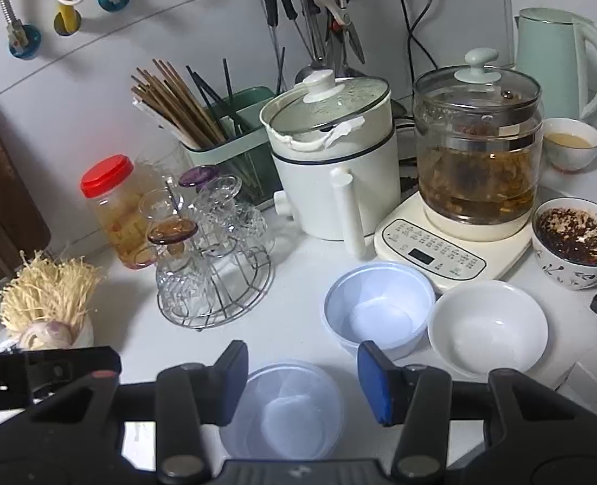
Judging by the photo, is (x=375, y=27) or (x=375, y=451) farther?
(x=375, y=27)

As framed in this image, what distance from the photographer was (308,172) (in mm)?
482

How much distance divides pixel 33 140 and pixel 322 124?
1.536ft

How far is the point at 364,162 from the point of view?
0.471 m

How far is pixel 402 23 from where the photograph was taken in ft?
2.269

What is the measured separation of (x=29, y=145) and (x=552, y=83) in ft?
2.922

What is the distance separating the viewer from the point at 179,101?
54.5 cm

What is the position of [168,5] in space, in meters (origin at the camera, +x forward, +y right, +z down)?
(0.526, -0.203, -0.372)

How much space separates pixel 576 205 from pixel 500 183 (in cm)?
13.3

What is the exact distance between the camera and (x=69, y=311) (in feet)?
1.461

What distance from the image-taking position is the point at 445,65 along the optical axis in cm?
78.0

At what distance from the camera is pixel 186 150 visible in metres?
0.577

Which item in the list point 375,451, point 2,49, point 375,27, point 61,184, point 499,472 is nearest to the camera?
point 499,472

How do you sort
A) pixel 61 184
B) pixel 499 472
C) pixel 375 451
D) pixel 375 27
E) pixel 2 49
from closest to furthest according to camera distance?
pixel 499 472 → pixel 375 451 → pixel 2 49 → pixel 61 184 → pixel 375 27

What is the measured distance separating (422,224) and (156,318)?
14.71 inches

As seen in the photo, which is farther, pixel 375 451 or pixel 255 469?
pixel 375 451

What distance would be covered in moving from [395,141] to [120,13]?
457 millimetres

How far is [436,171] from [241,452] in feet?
1.176

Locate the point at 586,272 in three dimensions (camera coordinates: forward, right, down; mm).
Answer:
(337, 297, 29)

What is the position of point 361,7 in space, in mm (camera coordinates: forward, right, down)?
(646, 115, -435)

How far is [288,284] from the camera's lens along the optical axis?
51.3 centimetres

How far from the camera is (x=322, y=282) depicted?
0.501m

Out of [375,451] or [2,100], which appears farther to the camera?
[2,100]
